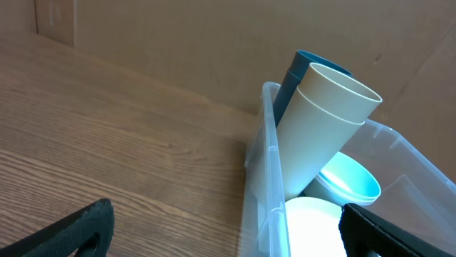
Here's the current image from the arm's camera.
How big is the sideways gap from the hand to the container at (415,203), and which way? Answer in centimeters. 28.6 right
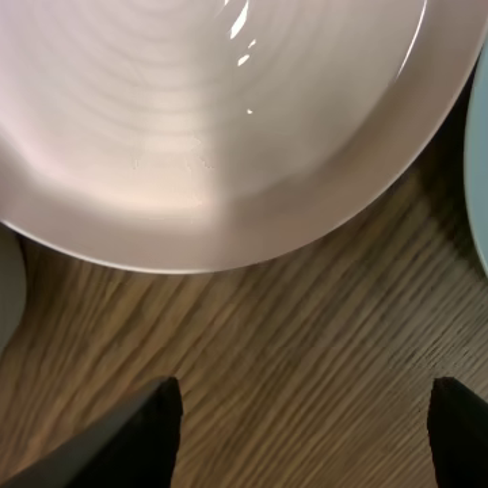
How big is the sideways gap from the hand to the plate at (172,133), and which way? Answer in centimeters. 4.2 left
